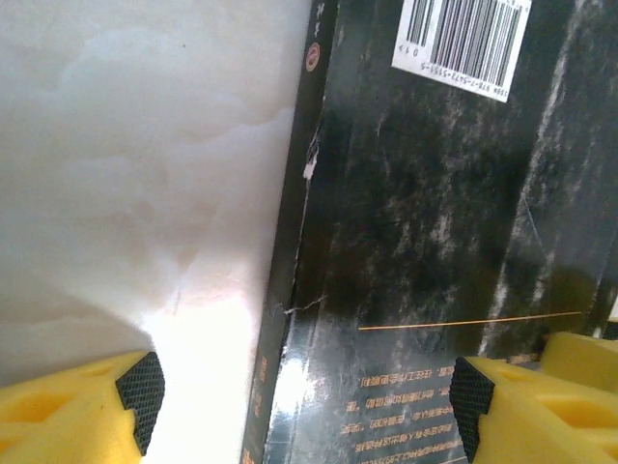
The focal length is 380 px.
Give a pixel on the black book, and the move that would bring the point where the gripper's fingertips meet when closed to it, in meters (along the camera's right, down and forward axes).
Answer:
(435, 232), offset (0.035, -0.035, 0.009)

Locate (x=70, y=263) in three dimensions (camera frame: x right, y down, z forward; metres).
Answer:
(-0.049, 0.006, 0.079)

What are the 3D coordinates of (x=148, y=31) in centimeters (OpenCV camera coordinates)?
(-3.1, -4.0, 7.4)

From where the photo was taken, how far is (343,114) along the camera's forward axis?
0.274ft

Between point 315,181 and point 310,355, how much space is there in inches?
1.70

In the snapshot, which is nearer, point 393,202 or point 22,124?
point 22,124

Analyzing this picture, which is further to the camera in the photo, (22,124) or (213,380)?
(213,380)

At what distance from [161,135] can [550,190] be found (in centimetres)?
11.5

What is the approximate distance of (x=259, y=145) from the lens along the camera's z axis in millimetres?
90

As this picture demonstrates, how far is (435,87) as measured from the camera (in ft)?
0.300

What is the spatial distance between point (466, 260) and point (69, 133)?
0.103 meters

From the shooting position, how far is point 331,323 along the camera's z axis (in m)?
0.095

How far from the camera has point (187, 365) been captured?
0.319ft

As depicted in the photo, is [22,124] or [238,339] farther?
[238,339]

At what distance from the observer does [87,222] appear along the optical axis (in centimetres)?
7.8

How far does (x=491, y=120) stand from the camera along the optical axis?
0.101 m

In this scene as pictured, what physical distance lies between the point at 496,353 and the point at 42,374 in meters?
0.131

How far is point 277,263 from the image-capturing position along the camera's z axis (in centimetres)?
9.5
